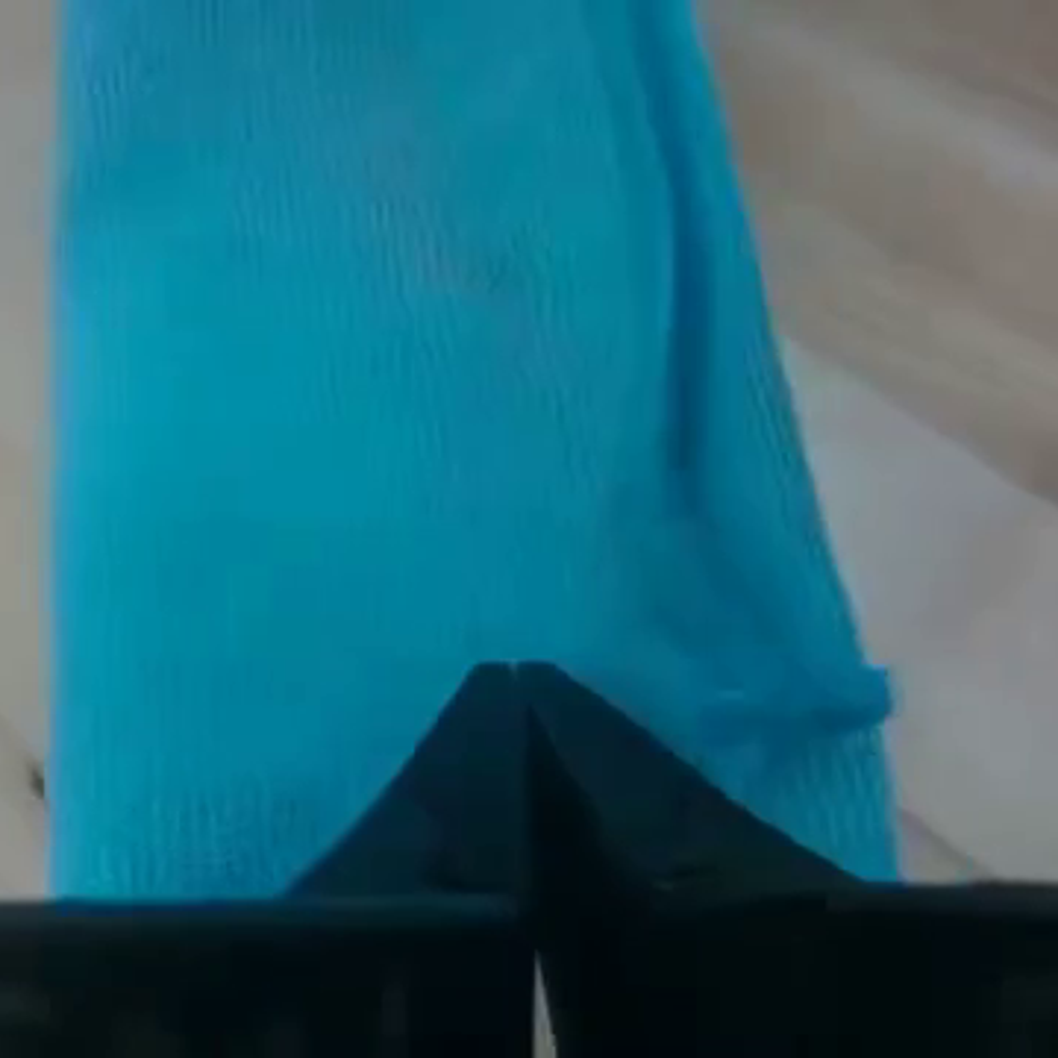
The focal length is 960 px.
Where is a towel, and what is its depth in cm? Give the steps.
Pixel: (430, 459)
Edges: (57, 449), (797, 449)
Span in pixels = 797 - 57 = 740 px
Real span ≈ 11.2 cm
Depth = focal length · real span / span in pixels = 960 · 11.2 / 740 = 14.5 cm
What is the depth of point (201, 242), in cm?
15.7
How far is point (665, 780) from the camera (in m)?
0.08
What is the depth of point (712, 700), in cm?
12.1
